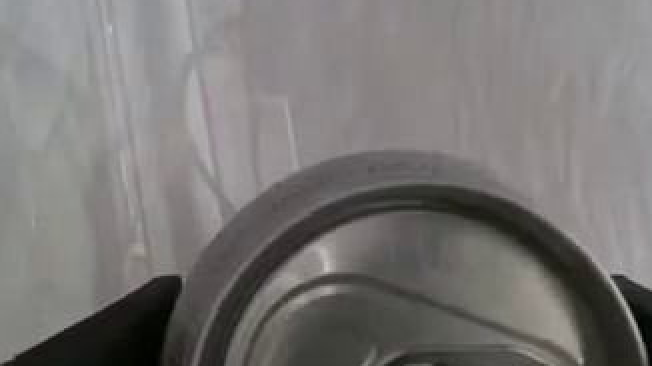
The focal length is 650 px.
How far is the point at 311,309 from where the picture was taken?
0.246 feet

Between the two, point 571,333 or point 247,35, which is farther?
point 247,35

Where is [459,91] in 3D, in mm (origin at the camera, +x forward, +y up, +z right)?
(207, 29, 42)

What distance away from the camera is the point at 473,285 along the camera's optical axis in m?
0.08

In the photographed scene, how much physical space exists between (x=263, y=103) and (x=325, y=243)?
0.437ft

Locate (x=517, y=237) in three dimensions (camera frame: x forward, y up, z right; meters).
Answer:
(0.076, -0.006, 0.022)

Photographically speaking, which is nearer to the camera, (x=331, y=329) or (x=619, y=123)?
(x=331, y=329)

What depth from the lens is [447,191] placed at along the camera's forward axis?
0.07 metres

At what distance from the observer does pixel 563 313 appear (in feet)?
0.25

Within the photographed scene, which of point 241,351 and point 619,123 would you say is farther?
point 619,123

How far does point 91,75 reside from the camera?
20.1 cm

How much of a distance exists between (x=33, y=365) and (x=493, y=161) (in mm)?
159

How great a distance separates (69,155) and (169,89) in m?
0.04

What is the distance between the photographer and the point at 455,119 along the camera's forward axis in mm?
206

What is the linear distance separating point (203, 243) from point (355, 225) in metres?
0.13

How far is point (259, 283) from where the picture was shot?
75mm

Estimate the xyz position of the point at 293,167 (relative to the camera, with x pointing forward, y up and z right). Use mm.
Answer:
(201, 5, -10)

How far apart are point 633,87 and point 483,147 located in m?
0.05

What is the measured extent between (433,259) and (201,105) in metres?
0.14

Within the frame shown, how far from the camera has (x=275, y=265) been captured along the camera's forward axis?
7.5 cm

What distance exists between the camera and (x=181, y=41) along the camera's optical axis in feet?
0.67
